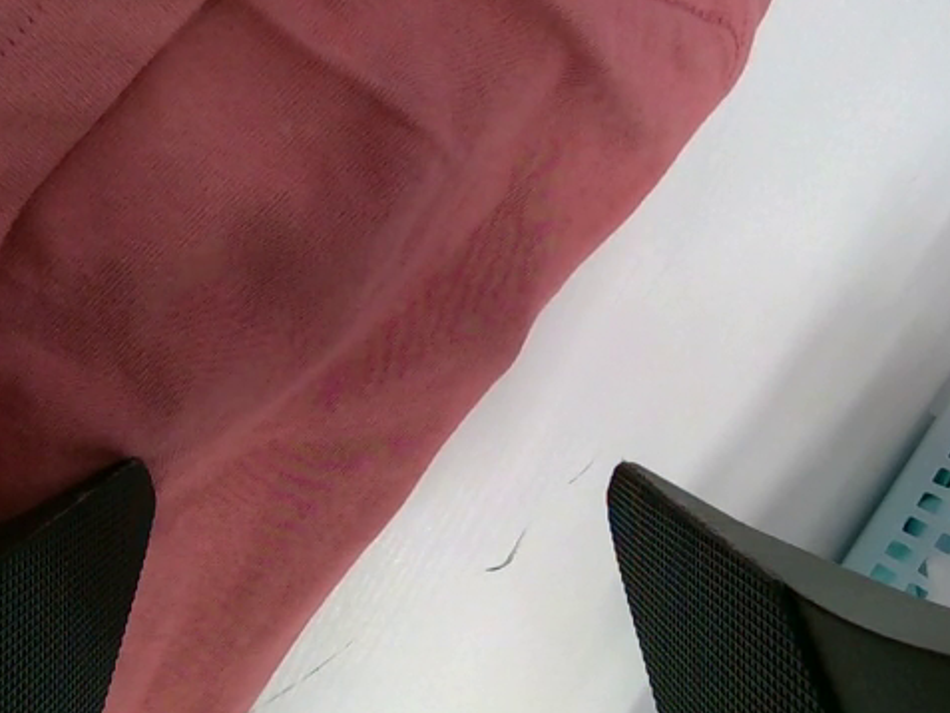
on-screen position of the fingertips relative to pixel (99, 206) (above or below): below
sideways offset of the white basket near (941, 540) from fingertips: right by 19.6 cm
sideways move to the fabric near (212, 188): left by 2.9 cm
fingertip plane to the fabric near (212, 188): 3.2 cm
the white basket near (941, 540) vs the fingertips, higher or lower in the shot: lower
